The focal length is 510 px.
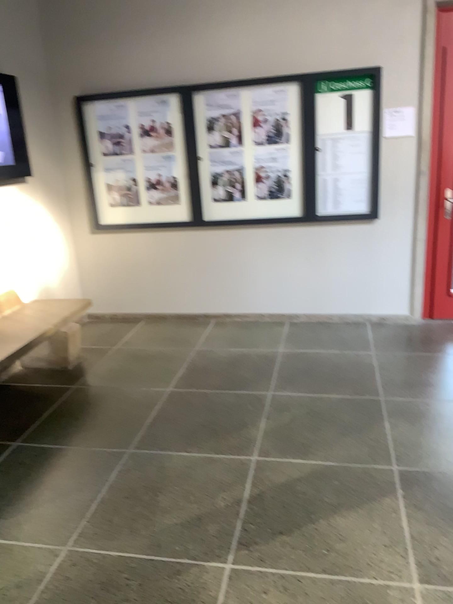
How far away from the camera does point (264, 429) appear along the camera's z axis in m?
2.81

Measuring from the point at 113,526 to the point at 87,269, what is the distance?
9.81 feet

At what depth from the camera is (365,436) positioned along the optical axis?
106 inches

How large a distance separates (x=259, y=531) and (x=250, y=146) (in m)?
3.00

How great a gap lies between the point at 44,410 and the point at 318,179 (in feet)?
8.75

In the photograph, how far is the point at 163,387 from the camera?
11.1 feet

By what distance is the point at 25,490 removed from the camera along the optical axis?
2.43m

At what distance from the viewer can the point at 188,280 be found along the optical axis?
459 cm

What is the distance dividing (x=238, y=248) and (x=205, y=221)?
364 mm

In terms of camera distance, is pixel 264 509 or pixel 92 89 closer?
pixel 264 509

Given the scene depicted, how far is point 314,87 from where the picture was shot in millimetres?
3859

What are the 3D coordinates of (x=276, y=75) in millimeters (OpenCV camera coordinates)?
(376, -1737, 3906)

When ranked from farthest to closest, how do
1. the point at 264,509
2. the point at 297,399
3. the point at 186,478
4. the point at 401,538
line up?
1. the point at 297,399
2. the point at 186,478
3. the point at 264,509
4. the point at 401,538

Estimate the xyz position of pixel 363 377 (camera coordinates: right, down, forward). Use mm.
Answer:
(900, 512, 3344)

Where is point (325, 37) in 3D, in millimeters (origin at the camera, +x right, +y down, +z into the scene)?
(734, -1962, 3777)

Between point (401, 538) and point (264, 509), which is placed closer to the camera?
point (401, 538)

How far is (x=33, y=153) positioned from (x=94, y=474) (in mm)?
2860

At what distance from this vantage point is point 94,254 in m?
4.68

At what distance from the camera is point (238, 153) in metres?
4.15

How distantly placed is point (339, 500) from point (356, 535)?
0.68 feet

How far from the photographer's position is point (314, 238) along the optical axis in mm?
4266

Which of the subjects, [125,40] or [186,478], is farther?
[125,40]

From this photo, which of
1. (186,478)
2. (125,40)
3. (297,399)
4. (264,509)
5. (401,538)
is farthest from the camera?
(125,40)
